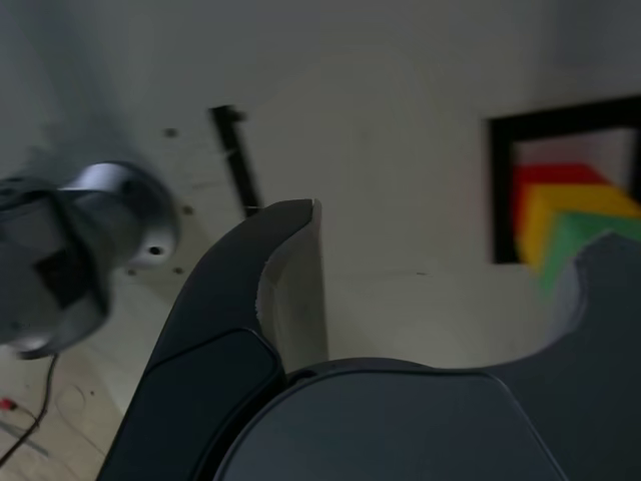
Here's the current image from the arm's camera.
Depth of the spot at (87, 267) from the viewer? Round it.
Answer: about 28 centimeters
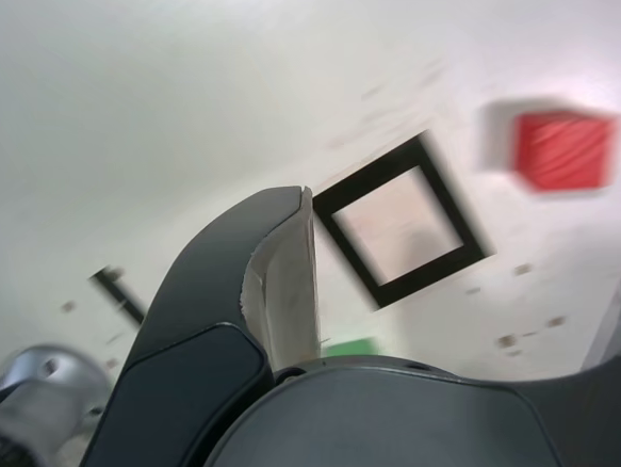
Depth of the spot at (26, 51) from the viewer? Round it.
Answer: about 28 centimeters
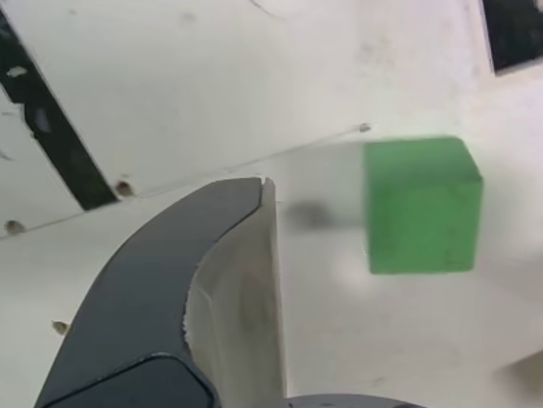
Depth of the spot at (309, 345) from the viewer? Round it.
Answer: about 29 centimeters
